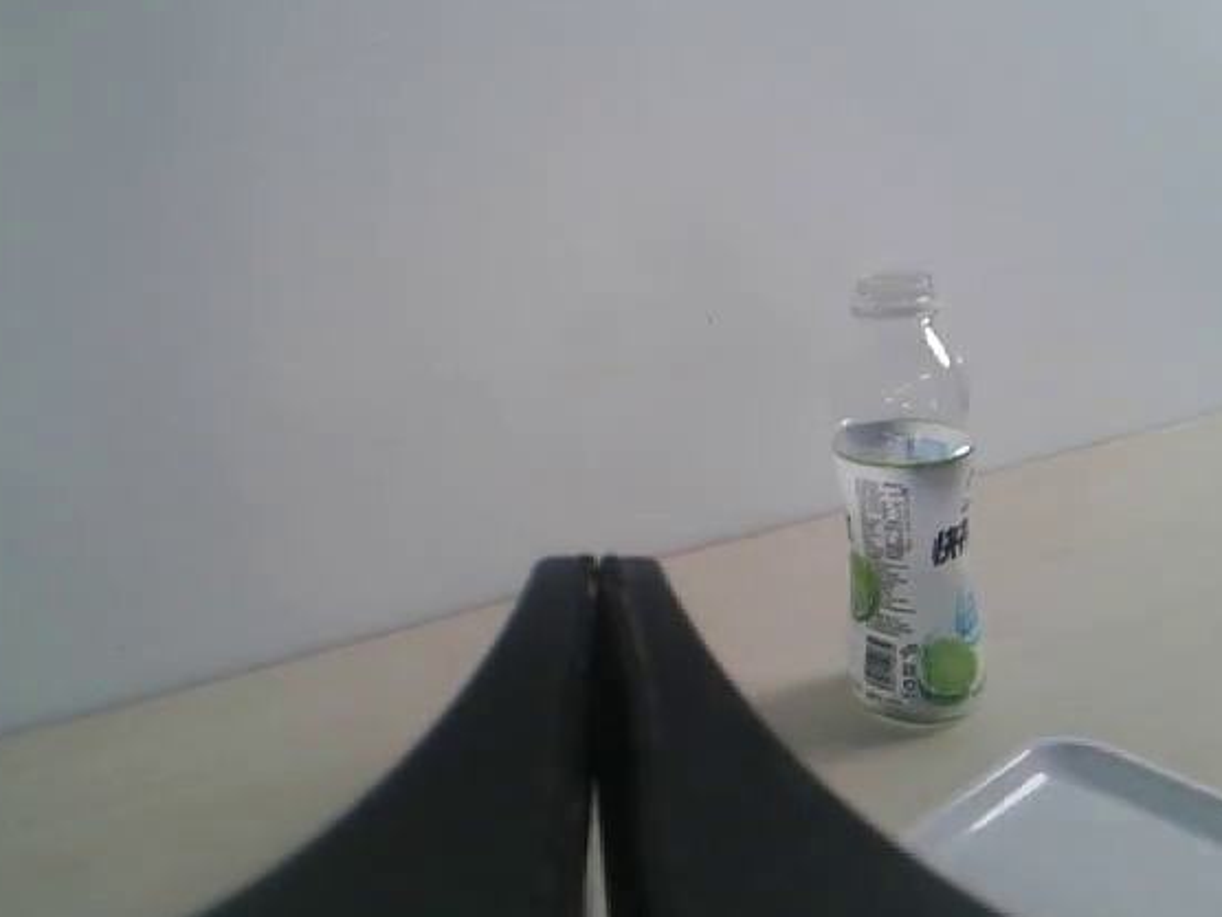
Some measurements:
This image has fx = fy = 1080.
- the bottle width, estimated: 59mm
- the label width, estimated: 58mm
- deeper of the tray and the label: the label
